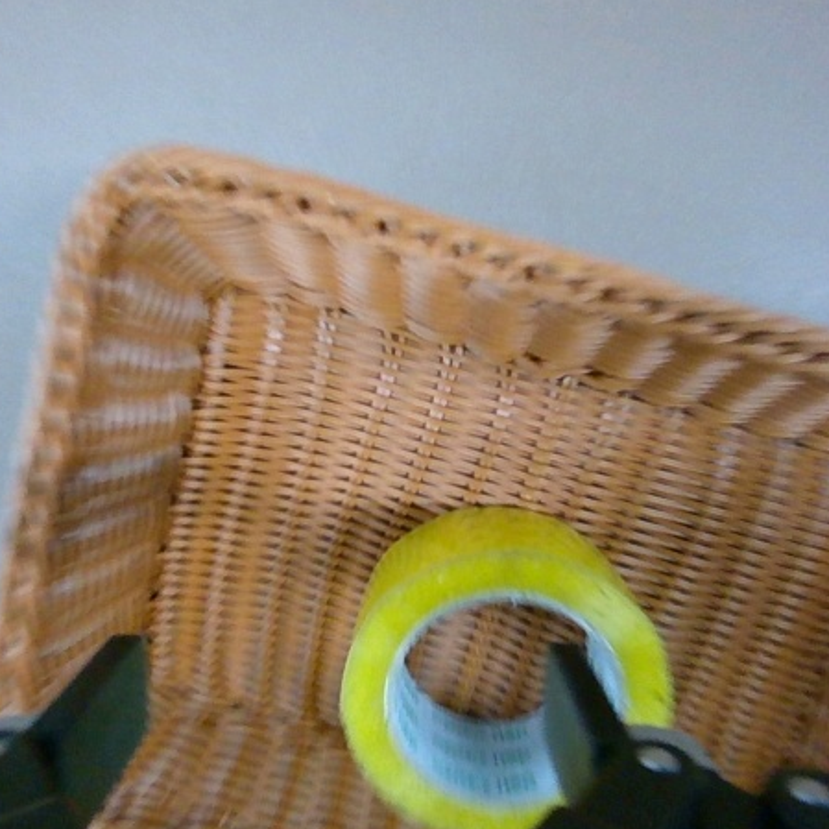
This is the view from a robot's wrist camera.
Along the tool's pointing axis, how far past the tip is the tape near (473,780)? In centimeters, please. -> 9.4
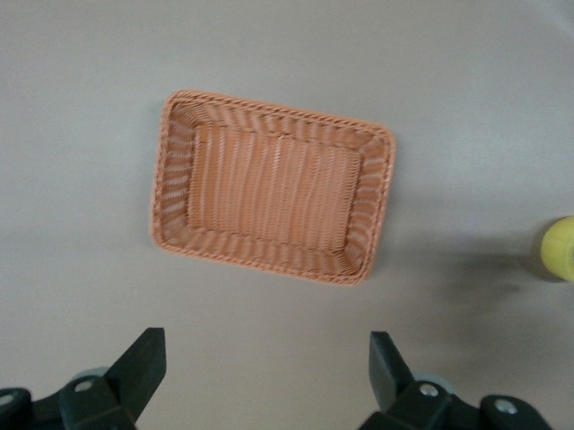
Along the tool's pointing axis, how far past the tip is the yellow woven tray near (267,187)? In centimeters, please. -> 41.7
